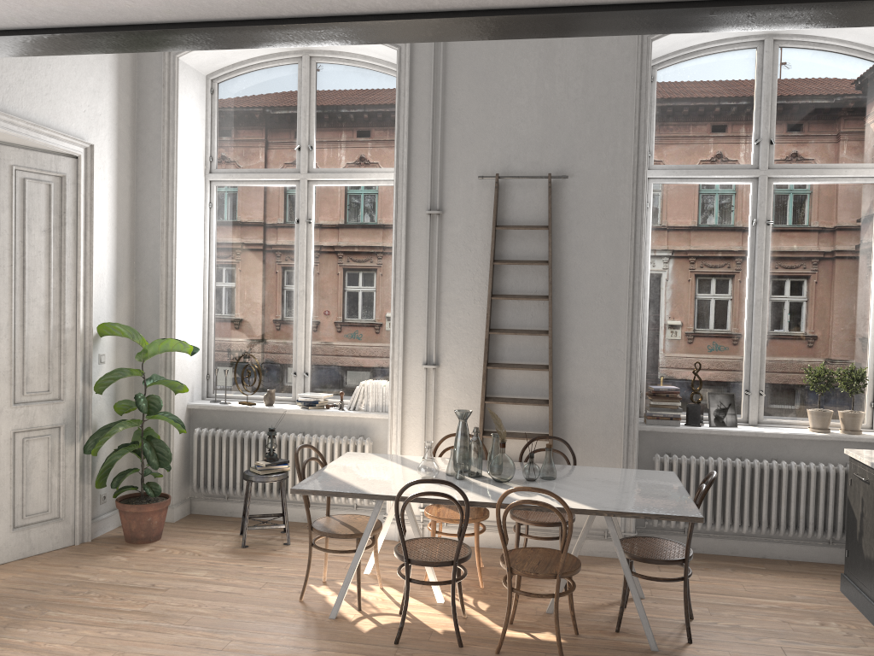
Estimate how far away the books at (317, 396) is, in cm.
628.7
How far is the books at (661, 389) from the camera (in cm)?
580.6
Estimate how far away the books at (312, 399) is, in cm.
627.2
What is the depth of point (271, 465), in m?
5.772
